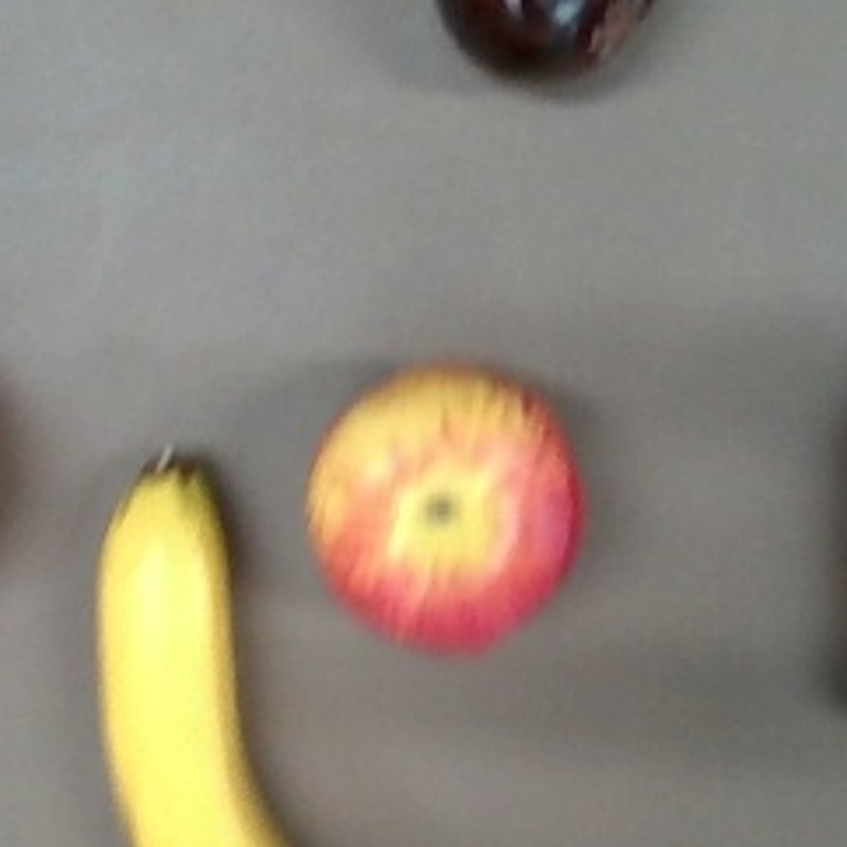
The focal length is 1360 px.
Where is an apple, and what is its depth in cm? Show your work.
Pixel: (442, 488)
Opposite edges: (346, 605), (549, 402)
Size in pixels = √((549 - 346)² + (605 - 402)²) = 287 px
Actual size ≈ 7.2 cm
Depth = focal length × actual size / size in pixels = 1360 × 7.2 / 287 = 34.1 cm
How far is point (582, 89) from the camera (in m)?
0.373
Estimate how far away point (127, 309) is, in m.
0.390
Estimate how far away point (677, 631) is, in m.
0.405
